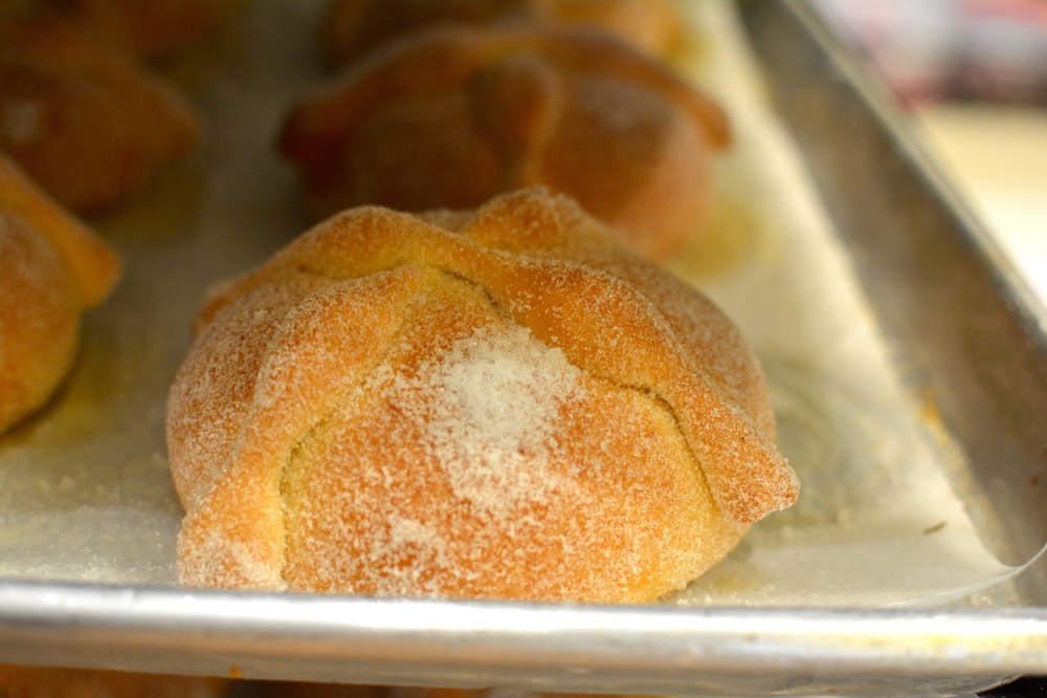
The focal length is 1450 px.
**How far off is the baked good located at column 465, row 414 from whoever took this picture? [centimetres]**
Approx. 27.6 centimetres

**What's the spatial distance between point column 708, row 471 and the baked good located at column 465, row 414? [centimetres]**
Approx. 4.9 centimetres

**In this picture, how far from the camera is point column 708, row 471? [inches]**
Approx. 11.1 inches

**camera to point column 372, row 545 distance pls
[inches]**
Approx. 10.6 inches

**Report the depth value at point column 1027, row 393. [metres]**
Approx. 0.341 metres

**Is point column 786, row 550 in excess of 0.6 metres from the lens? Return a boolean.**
False

